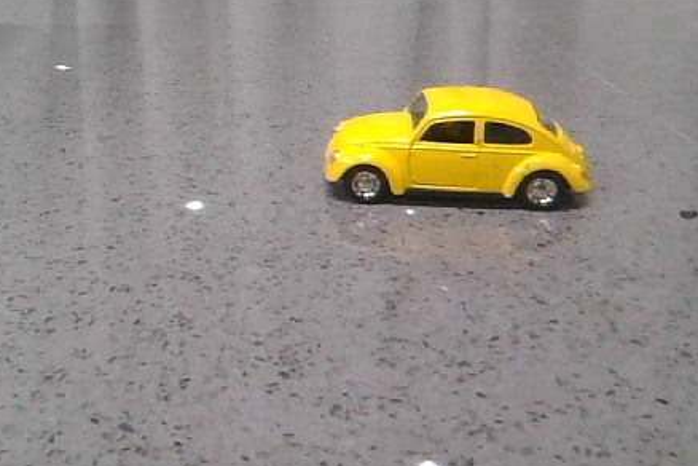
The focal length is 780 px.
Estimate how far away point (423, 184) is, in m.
0.310
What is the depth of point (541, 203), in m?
0.308
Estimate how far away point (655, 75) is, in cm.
80.6
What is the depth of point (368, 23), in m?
0.764
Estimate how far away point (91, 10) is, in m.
0.764
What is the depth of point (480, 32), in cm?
76.6
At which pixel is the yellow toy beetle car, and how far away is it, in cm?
(494, 141), 30.4 cm
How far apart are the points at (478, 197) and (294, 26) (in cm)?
57.2
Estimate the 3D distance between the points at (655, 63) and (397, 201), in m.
0.613
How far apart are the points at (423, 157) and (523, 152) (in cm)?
3.9
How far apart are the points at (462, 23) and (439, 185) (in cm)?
49.4
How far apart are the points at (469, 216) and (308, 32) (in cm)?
56.7
